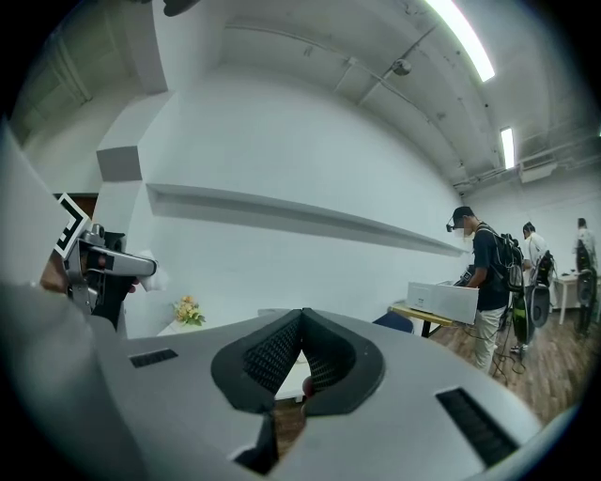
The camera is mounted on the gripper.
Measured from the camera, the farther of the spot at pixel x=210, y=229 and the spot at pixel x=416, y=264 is the spot at pixel x=416, y=264.
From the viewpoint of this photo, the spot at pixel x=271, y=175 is 796 millimeters away.
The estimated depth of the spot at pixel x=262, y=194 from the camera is 761 millimeters.
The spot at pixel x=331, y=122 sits 1070 millimeters from the camera.
